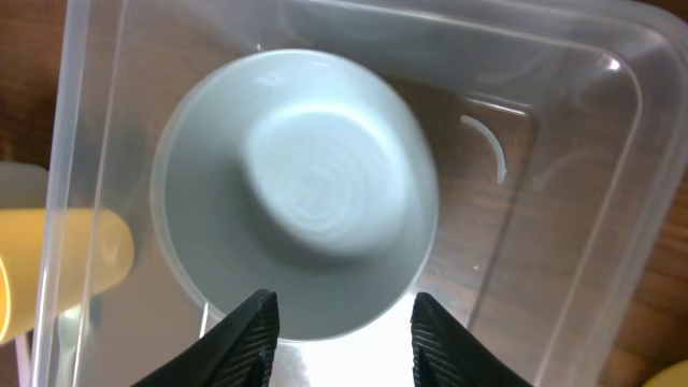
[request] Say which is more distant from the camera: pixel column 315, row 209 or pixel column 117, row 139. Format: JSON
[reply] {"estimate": "pixel column 117, row 139"}
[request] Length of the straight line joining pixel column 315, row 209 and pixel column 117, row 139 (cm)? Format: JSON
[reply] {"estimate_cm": 17.4}
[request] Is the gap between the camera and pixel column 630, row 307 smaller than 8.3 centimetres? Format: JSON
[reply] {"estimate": false}
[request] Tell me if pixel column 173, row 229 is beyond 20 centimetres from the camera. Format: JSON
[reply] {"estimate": false}
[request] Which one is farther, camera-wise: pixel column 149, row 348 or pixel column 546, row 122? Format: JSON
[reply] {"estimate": "pixel column 149, row 348"}
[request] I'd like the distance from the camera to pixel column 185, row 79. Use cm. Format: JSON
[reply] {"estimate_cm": 22.8}
